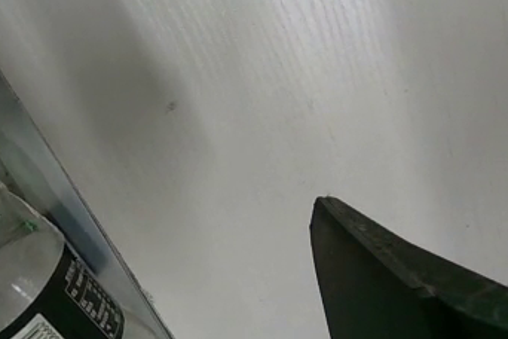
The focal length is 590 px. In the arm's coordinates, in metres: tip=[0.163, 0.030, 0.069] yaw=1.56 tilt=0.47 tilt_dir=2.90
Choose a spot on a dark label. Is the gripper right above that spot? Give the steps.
Dark label: at (25, 330)
Where the gripper would land: (133, 116)
Gap right in the picture: about -0.040 m
Gap up in the picture: about -0.060 m
Picture right, in the arm's axes = (cos(yaw), sin(yaw)) = (cos(1.56), sin(1.56)) = (0.011, 1.000)
Picture up, in the arm's axes = (-sin(yaw), cos(yaw)) = (-1.000, 0.011)
Move = gap right * picture right + gap up * picture up = -0.040 * (0.011, 1.000) + (-0.060) * (-1.000, 0.011) = (0.060, -0.041) m
Target = tip + move = (0.163, 0.030) + (0.060, -0.041) = (0.223, -0.011) m
Distance to move = sqrt(0.060^2 + (-0.041)^2) = 0.073 m
Lined up (within 0.02 m)? 0.073 >= 0.02, so no
